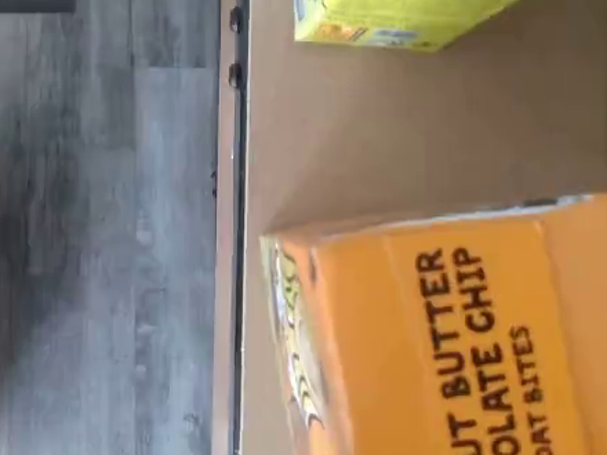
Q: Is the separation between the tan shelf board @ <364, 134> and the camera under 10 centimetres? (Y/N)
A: N
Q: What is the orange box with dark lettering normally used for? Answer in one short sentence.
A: It is used to package and store a food snack.
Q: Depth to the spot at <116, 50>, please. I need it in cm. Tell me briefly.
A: The distance between the lens and the spot at <116, 50> is 98.8 centimetres.
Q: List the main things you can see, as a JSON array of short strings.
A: ["orange box", "yellow box", "brown surface", "grey wood-look floor"]
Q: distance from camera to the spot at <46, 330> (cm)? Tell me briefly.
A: Measured from the camera, the spot at <46, 330> is 97.2 centimetres away.
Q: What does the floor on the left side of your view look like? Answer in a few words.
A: Grey wood-look planks
